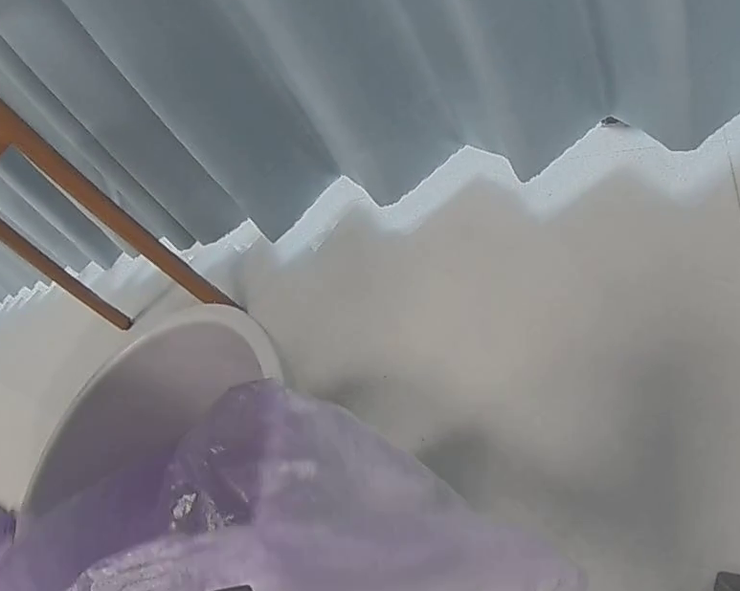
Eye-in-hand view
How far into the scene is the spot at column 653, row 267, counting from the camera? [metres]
0.404 m

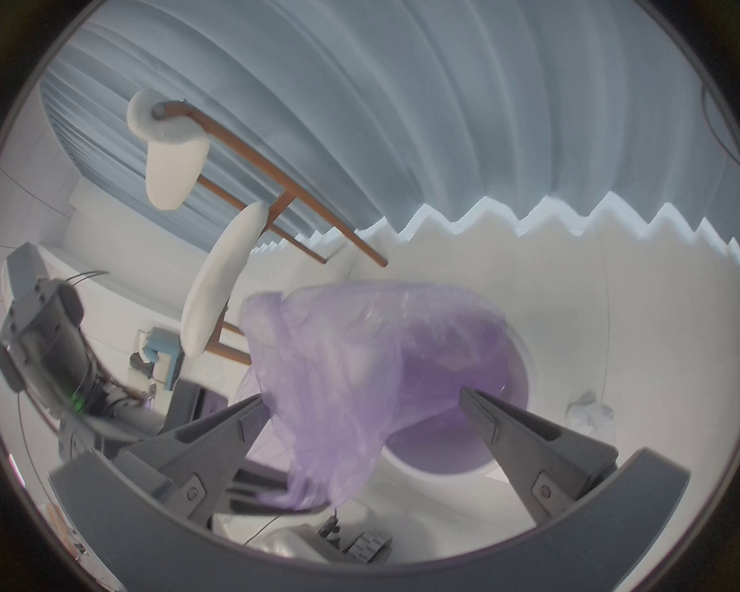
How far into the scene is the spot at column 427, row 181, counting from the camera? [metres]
0.499 m

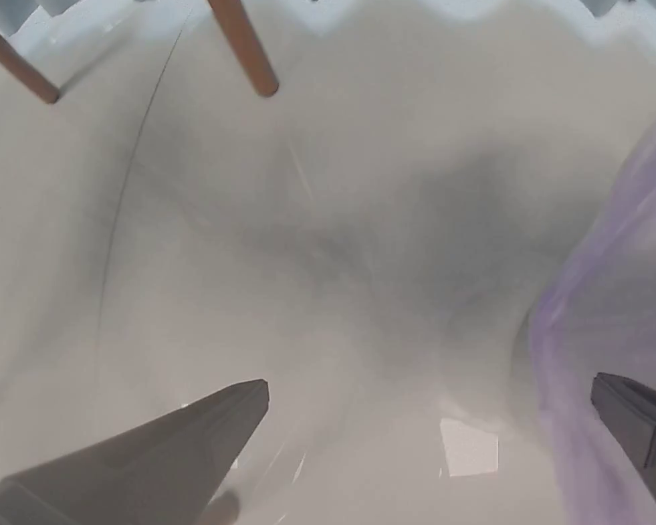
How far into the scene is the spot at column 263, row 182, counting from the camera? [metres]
0.341 m

